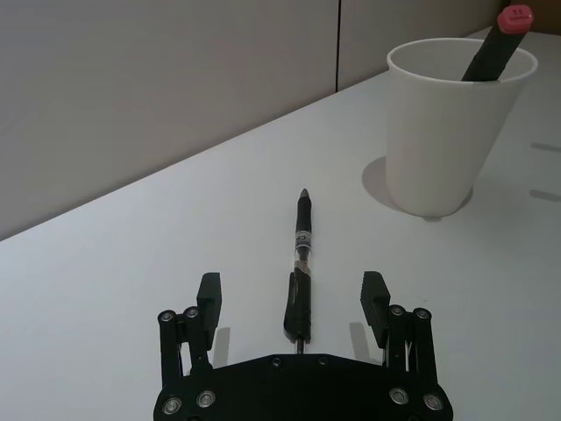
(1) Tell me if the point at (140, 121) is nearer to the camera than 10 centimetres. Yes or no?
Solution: no
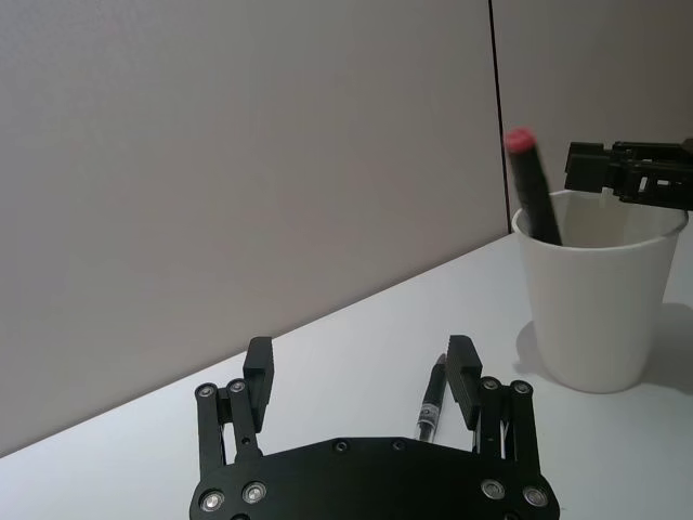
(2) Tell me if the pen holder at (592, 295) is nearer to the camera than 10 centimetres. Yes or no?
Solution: no
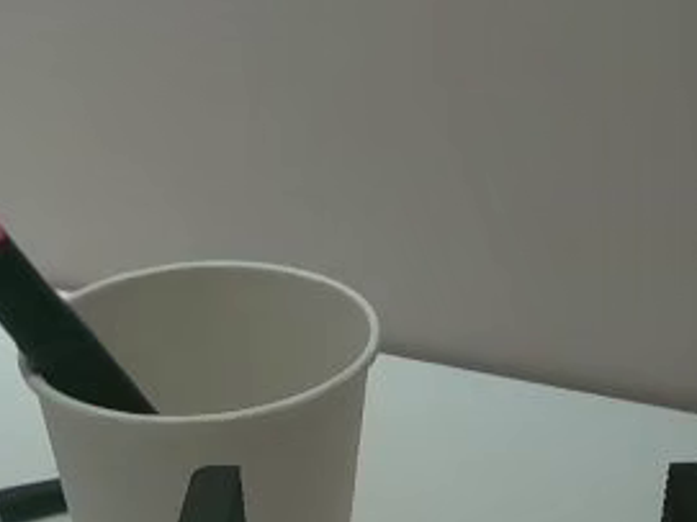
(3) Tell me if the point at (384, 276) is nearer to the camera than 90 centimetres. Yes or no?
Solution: yes
